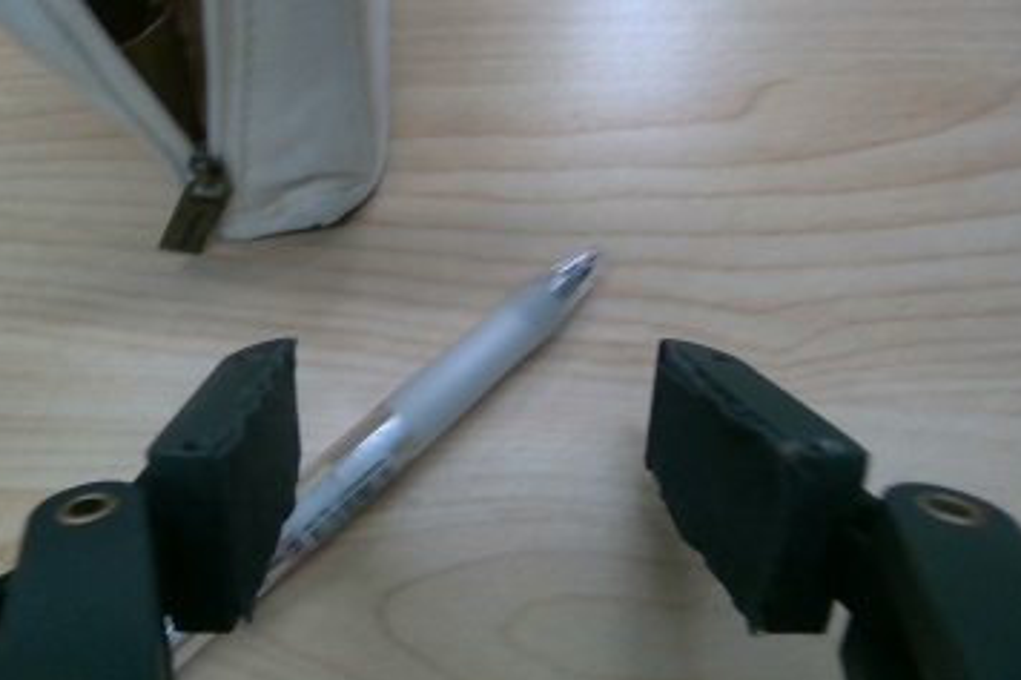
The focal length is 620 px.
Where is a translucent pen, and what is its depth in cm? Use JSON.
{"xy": [448, 383], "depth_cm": 11.6}
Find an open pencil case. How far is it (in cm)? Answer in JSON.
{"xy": [291, 130], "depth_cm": 12.1}
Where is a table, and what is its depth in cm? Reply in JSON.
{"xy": [824, 173], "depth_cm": 13.5}
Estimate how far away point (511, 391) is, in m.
0.121
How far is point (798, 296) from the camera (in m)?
0.122
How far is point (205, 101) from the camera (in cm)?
11.7
